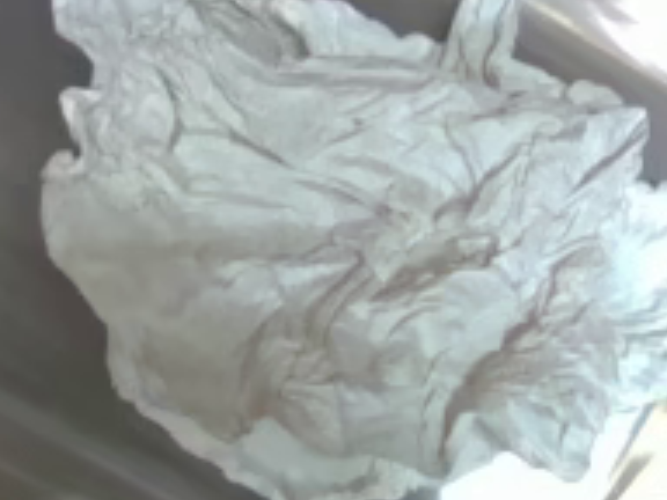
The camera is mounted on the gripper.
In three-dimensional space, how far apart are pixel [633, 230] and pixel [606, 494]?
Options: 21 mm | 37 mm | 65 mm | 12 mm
65 mm

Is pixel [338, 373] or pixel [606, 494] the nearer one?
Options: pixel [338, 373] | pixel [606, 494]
pixel [338, 373]

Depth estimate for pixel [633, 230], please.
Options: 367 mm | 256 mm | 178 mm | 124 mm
256 mm

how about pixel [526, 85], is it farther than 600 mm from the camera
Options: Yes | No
No

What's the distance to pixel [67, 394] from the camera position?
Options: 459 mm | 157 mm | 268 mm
268 mm

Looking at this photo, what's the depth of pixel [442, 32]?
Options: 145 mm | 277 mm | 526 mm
277 mm

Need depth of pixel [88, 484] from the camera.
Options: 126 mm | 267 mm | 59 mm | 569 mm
267 mm

